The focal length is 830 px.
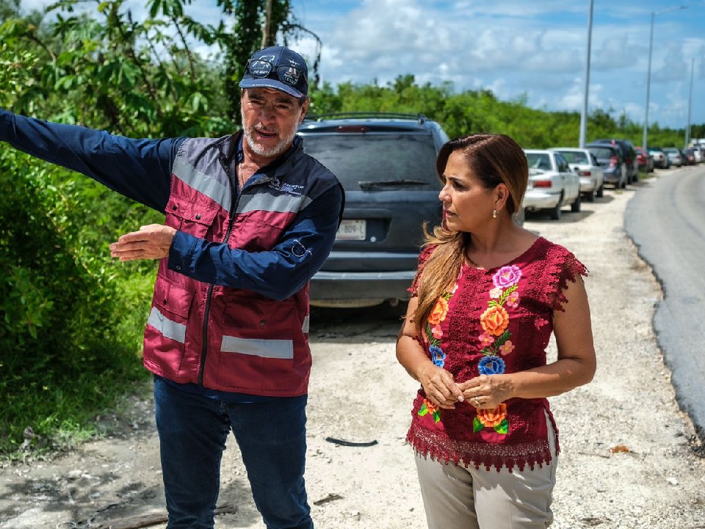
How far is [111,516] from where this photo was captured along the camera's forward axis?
407cm

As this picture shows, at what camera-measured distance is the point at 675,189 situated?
3315 centimetres

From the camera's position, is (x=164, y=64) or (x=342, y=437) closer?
(x=342, y=437)

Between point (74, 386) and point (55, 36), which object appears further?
point (55, 36)

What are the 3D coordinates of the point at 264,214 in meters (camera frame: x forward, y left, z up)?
(2.76, 0.29, 0.17)

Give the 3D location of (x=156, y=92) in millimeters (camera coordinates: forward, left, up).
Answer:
(9969, 2376, 2082)

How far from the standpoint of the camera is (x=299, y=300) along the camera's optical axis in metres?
2.89

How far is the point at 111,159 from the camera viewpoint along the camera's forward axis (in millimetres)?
2941

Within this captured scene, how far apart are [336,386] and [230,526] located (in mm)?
2384

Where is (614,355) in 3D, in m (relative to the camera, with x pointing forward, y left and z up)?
(7.23, -2.25, -0.79)

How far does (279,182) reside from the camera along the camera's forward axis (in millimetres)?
2809

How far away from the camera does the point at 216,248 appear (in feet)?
8.41

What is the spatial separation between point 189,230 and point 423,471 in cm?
110

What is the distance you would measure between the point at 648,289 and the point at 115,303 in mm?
6696

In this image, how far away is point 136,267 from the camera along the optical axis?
868 centimetres

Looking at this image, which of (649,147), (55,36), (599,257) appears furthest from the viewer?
(649,147)

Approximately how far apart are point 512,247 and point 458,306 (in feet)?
0.84

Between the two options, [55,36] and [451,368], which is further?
[55,36]

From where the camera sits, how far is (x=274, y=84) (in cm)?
276

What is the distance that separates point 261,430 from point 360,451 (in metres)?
2.31

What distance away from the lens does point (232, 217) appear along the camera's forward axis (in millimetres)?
2803

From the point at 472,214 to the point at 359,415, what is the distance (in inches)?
132

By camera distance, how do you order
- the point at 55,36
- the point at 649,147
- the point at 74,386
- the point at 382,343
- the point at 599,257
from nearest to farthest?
the point at 74,386 → the point at 382,343 → the point at 55,36 → the point at 599,257 → the point at 649,147
